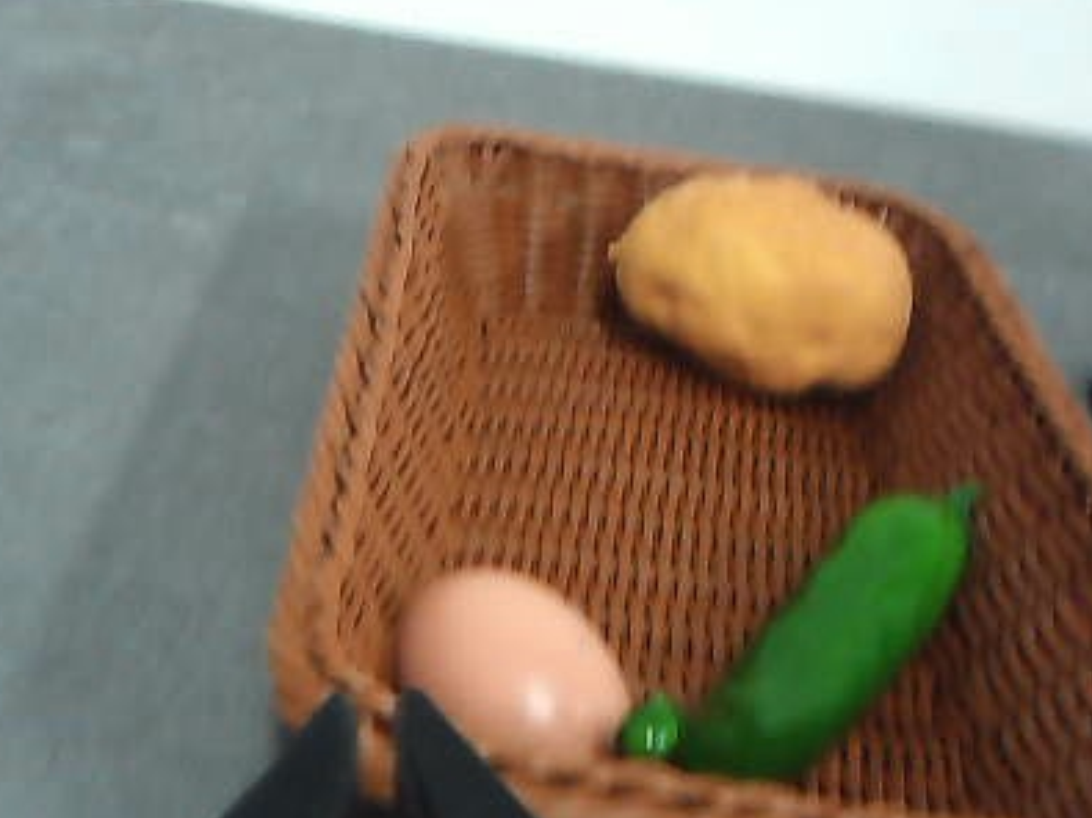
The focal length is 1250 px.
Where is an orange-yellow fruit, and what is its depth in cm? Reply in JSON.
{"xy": [767, 280], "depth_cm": 38.5}
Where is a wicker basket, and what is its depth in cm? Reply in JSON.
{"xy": [382, 402], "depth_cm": 30.6}
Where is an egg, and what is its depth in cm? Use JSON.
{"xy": [510, 664], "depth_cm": 25.5}
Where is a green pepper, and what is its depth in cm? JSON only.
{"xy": [825, 634], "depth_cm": 28.7}
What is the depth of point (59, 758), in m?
0.280
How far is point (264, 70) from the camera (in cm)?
64.9
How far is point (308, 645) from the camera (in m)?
0.231
